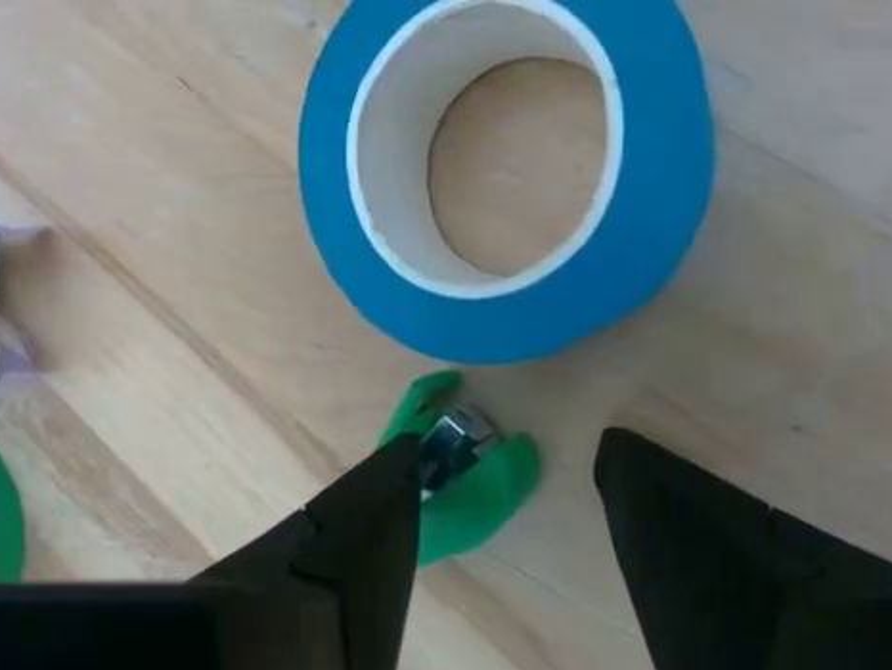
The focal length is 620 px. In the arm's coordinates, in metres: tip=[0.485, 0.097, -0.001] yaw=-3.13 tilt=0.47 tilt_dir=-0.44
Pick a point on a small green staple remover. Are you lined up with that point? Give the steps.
Small green staple remover: at (460, 479)
Spot straight below the gripper: (511, 454)
Error right in the image: about -0.007 m
Error up in the image: about -0.004 m
Image right, in the arm's axes = (cos(yaw), sin(yaw)) = (cos(-3.13), sin(-3.13)) = (-1.000, -0.012)
Image up, in the arm's axes = (-sin(yaw), cos(yaw)) = (0.012, -1.000)
Move = error right * image right + error up * image up = -0.007 * (-1.000, -0.012) + (-0.004) * (0.012, -1.000) = (0.007, 0.004) m
Target = tip + move = (0.485, 0.097) + (0.007, 0.004) = (0.492, 0.101) m
Length of the move = sqrt(0.007^2 + 0.004^2) = 0.008 m
Lined up (within 0.02 m)? 0.008 < 0.02, so yes
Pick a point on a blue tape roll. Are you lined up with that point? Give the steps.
Blue tape roll: at (508, 173)
Spot straight below the gripper: (511, 454)
Error right in the image: about -0.002 m
Error up in the image: about 0.049 m
Image right, in the arm's axes = (cos(yaw), sin(yaw)) = (cos(-3.13), sin(-3.13)) = (-1.000, -0.012)
Image up, in the arm's axes = (-sin(yaw), cos(yaw)) = (0.012, -1.000)
Move = error right * image right + error up * image up = -0.002 * (-1.000, -0.012) + 0.049 * (0.012, -1.000) = (0.003, -0.049) m
Target = tip + move = (0.485, 0.097) + (0.003, -0.049) = (0.488, 0.048) m
Length of the move = sqrt(0.003^2 + (-0.049)^2) = 0.049 m
Lined up (within 0.02 m)? 0.049 >= 0.02, so no
